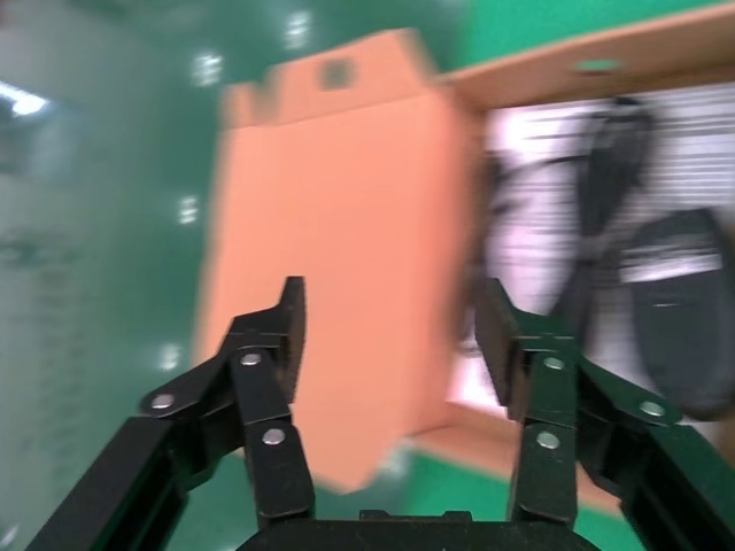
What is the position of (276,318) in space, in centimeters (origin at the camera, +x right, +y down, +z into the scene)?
(-2.5, 1.2, 13.7)

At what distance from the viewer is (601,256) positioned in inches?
11.70

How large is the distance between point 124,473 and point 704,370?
270mm

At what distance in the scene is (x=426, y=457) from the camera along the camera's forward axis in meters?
0.39

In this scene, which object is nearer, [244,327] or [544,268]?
[244,327]

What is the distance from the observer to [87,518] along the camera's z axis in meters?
0.08

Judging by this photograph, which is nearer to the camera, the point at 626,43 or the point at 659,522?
the point at 659,522

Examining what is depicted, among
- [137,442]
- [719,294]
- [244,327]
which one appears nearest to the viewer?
[137,442]

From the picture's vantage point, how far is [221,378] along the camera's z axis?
117 mm

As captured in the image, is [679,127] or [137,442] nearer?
[137,442]

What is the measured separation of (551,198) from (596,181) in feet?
0.09

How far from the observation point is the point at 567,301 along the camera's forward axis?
308mm

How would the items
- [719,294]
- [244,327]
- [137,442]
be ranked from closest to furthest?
[137,442] → [244,327] → [719,294]

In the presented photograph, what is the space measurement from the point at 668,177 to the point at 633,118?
0.139ft

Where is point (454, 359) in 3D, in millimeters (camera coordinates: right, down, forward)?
(64, 62, 367)

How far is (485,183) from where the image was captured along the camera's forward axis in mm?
358

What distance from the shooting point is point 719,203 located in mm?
266

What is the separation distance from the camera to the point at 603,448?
112mm

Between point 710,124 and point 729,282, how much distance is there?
89mm

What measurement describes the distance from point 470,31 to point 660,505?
1.231 ft

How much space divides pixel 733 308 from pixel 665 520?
0.20 metres

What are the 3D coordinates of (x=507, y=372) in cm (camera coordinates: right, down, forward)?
(3.8, 2.6, 13.5)

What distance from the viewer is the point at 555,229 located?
320mm
